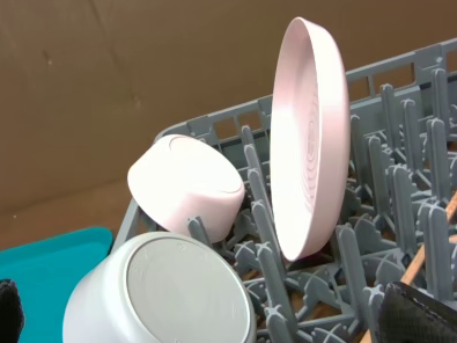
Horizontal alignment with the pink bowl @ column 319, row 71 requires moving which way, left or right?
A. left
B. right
B
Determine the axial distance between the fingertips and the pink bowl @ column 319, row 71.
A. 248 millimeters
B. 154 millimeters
B
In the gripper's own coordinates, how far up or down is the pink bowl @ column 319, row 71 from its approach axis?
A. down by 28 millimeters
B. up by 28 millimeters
B
